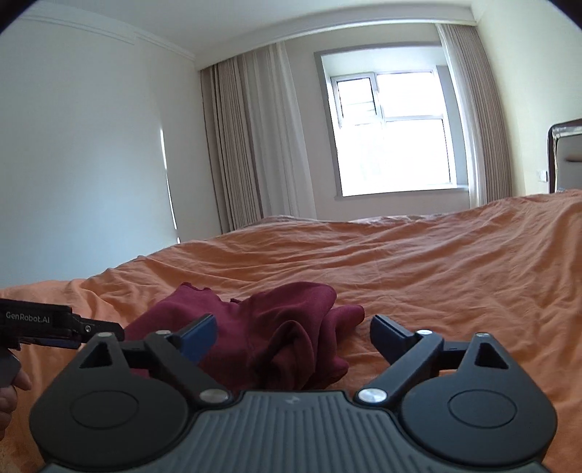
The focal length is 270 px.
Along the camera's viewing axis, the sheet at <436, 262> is 45.8 centimeters out.
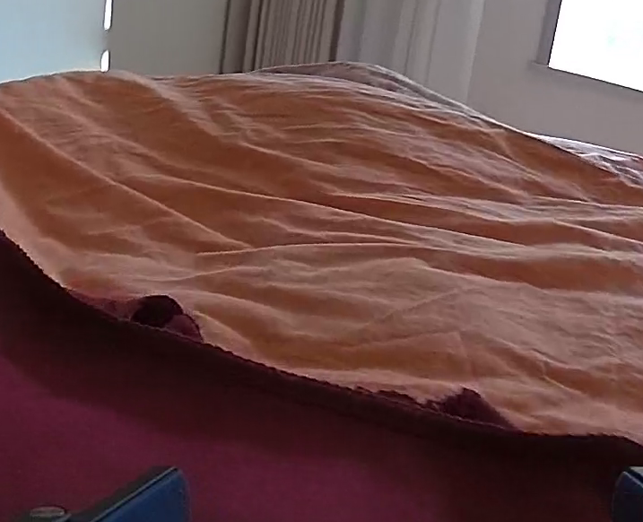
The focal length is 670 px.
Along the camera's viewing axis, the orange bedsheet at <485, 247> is 43.1 centimeters out.
